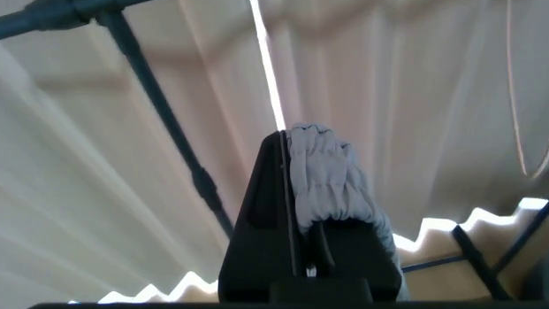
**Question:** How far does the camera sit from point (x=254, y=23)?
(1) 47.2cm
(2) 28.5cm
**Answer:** 1

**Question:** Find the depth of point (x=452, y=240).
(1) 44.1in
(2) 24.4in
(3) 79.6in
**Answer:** 1

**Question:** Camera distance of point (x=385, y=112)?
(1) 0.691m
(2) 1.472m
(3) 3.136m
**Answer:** 1

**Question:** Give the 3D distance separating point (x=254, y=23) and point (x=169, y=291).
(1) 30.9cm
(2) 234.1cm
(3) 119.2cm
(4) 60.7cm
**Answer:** 3

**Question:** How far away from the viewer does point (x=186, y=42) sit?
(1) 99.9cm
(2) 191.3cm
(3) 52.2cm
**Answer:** 3

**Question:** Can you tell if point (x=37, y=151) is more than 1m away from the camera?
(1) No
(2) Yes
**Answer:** 1

